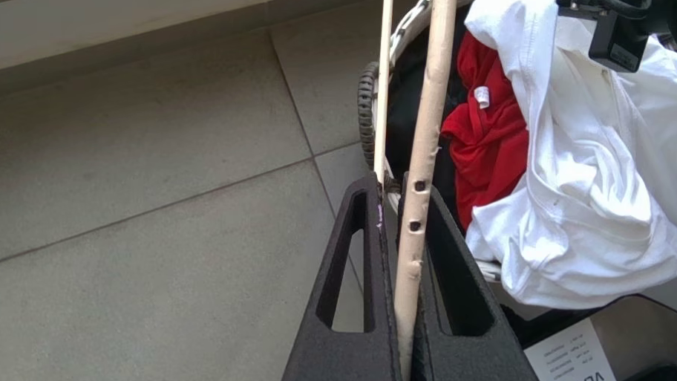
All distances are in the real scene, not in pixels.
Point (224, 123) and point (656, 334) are 677 mm apart.
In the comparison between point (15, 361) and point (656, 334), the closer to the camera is point (656, 334).
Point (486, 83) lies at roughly 510 mm from the camera.
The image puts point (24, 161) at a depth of 734 mm.
